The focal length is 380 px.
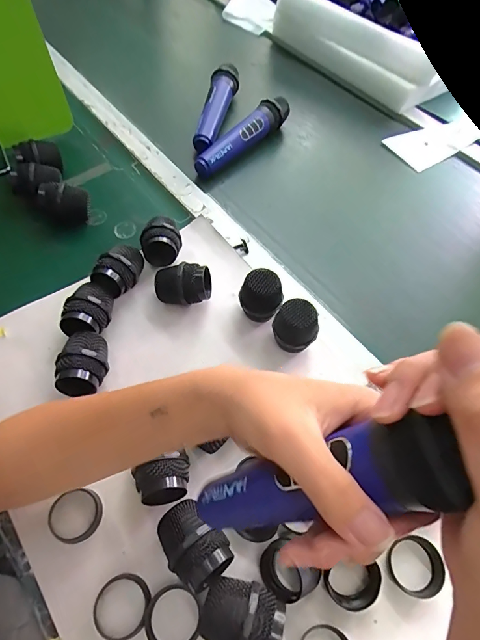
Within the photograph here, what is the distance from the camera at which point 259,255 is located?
49.9cm

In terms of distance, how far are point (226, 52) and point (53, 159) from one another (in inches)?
32.08

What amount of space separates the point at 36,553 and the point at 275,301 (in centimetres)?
32.1

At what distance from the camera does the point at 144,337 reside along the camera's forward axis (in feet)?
1.409

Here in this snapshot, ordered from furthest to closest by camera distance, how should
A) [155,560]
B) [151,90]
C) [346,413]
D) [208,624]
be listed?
[151,90] → [155,560] → [208,624] → [346,413]

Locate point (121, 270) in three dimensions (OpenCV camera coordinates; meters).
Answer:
(-0.134, -0.056, 0.429)

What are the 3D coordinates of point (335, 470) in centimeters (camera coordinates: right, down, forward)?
(4.0, 6.3, 15.8)

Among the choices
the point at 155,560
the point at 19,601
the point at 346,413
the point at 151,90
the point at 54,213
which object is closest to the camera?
the point at 346,413

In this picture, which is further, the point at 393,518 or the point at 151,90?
the point at 151,90

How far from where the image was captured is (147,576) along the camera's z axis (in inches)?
12.49

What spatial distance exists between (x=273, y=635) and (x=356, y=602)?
0.078m

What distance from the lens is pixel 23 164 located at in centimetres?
52.4

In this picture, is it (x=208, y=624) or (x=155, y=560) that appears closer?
(x=208, y=624)

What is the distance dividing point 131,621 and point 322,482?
25.3 cm

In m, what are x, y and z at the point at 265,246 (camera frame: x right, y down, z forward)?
(0.034, -0.101, 0.516)

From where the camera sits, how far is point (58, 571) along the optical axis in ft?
1.043

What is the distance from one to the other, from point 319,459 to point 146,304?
328 mm

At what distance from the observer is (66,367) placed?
14.31 inches

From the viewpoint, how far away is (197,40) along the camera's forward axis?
102.7 cm

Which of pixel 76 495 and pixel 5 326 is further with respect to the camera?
pixel 5 326

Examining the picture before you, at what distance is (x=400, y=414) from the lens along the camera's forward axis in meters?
0.151

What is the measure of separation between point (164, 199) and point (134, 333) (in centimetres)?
23.1

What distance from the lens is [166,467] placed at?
0.320m
